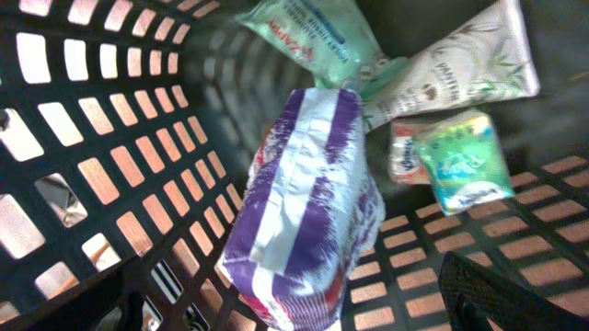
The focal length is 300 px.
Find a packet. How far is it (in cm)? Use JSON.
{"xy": [456, 143], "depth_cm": 21.8}
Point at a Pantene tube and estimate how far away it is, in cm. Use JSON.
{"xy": [473, 69], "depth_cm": 21.3}
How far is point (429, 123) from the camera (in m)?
0.245
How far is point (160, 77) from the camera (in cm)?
23.6
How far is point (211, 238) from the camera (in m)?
0.229
